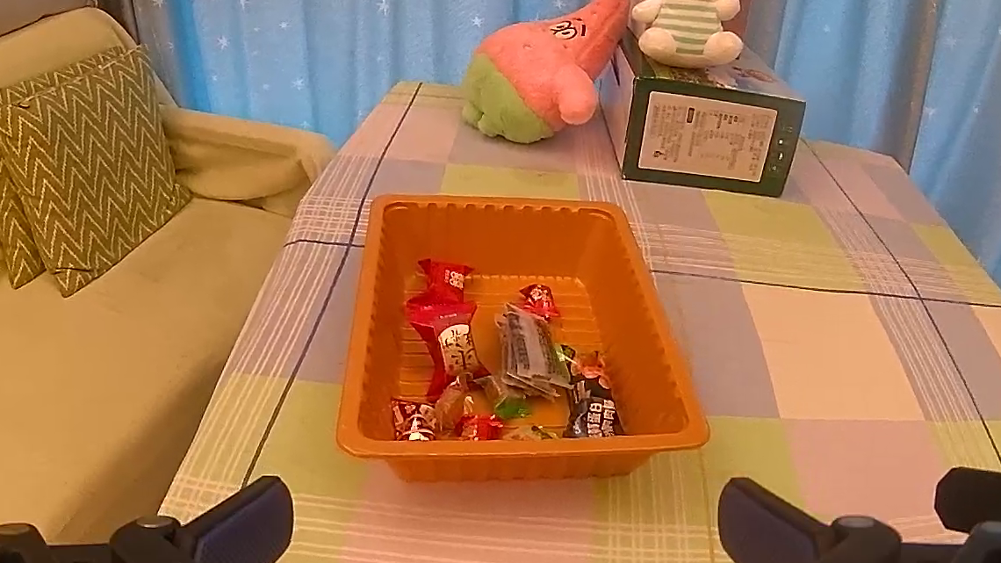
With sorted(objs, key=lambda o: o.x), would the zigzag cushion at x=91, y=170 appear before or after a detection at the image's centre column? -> before
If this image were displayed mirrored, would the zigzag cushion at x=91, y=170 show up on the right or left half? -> right
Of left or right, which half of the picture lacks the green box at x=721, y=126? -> left
